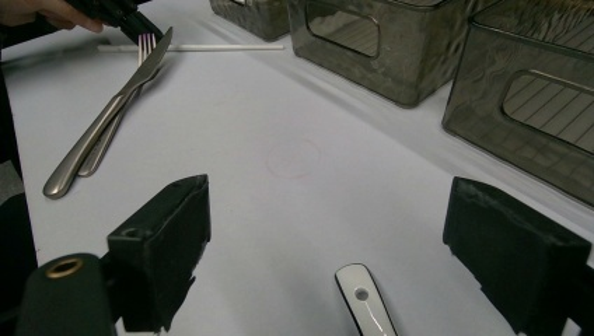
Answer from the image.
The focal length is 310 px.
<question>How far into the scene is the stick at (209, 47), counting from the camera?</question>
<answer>35.3 centimetres</answer>
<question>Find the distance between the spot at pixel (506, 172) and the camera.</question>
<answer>18.6 centimetres</answer>
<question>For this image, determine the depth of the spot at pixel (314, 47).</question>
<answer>28.4 centimetres</answer>
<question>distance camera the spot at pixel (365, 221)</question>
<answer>17.7 centimetres</answer>
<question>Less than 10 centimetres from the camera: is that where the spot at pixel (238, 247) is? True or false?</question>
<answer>False</answer>
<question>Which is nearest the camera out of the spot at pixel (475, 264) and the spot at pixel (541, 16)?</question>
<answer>The spot at pixel (475, 264)</answer>
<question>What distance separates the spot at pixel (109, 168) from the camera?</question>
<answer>23.8 centimetres</answer>
